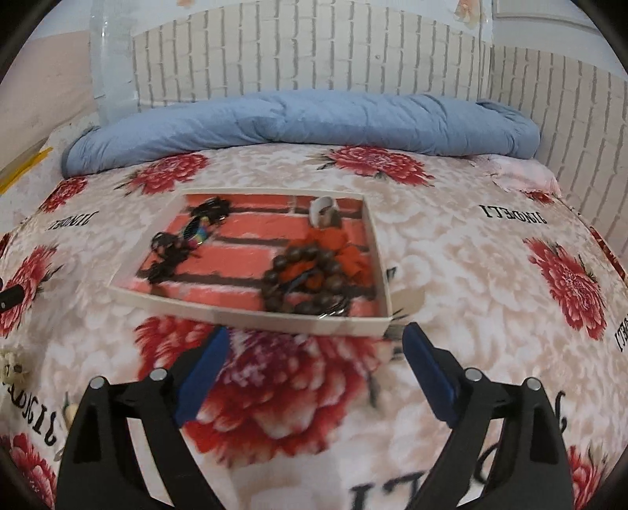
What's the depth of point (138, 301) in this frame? 8.7 inches.
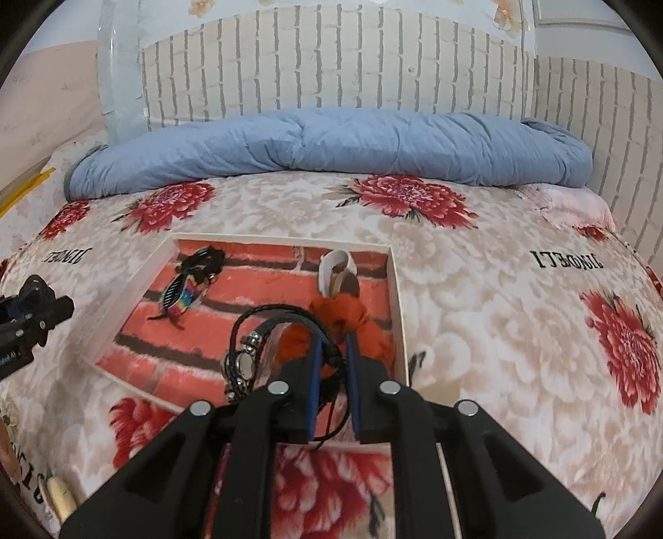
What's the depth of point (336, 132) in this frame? 23.3 inches.
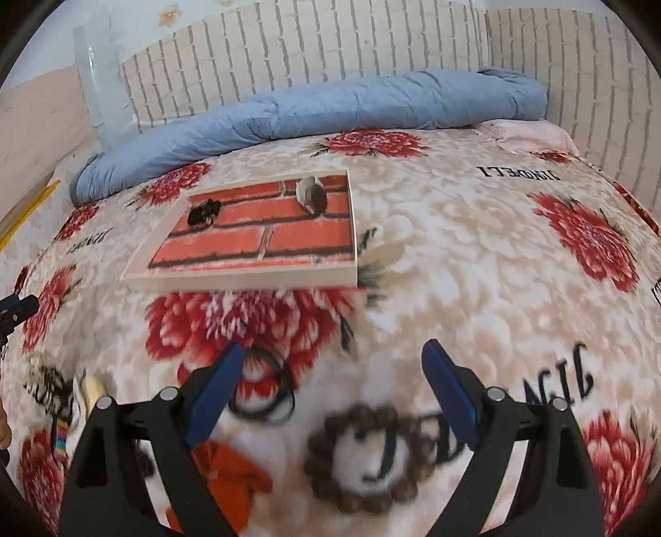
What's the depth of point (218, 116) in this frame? 25.9 inches.
